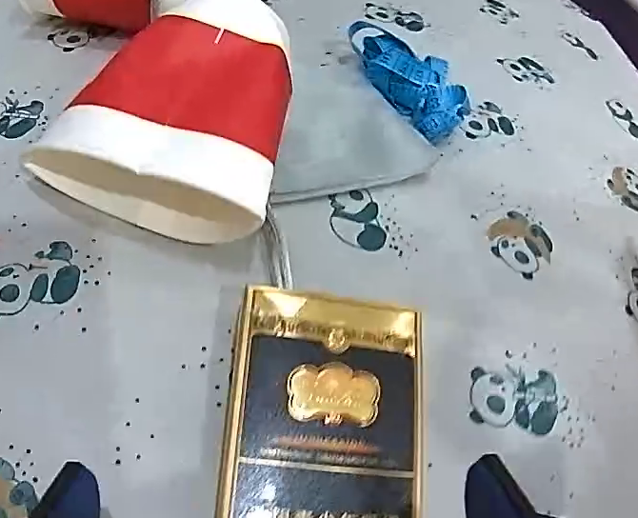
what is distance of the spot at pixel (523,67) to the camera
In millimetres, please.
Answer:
It's 323 millimetres away.
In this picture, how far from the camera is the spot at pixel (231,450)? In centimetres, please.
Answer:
Close to 16 centimetres.
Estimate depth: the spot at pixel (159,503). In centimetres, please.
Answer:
The camera is 15 centimetres from the spot at pixel (159,503).
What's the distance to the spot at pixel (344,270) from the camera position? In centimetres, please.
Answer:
Depth: 21 centimetres.
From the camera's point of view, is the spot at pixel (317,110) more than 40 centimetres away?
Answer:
no
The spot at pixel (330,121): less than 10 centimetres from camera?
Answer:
no
